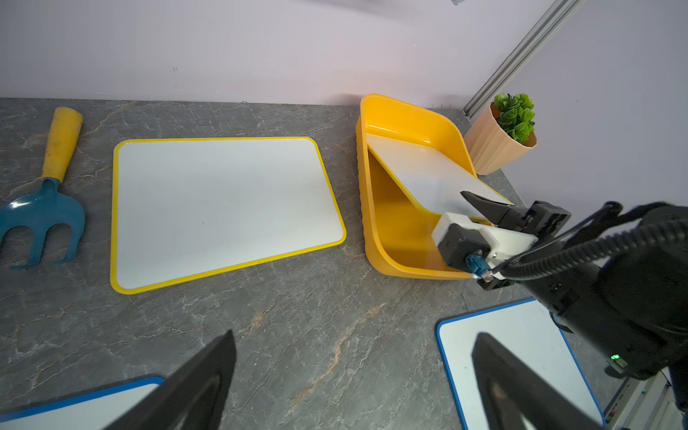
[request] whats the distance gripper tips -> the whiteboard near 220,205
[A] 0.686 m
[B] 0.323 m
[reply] B
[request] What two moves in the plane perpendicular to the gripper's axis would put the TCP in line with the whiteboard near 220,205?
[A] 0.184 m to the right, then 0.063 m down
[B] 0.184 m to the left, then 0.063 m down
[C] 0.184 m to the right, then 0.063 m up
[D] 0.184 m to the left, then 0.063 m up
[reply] B
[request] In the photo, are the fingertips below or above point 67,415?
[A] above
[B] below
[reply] A
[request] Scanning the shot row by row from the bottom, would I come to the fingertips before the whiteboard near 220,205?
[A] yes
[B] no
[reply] A
